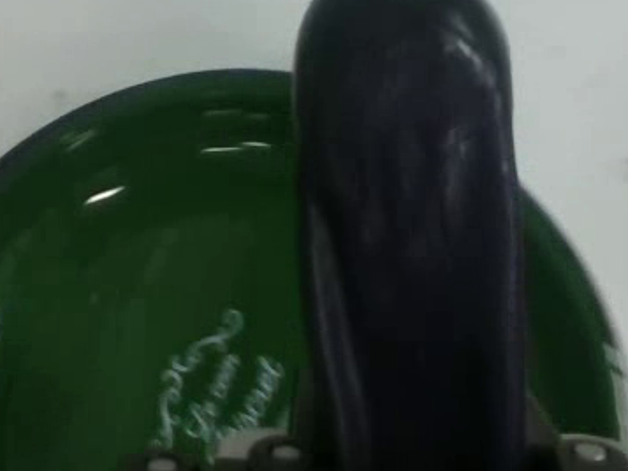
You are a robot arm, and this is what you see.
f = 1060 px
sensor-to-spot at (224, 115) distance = 13.6 inches.
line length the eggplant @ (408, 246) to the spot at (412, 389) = 0.8 inches.
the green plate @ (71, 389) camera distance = 13.0 inches.
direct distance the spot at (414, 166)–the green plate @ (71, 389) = 8.3 inches.
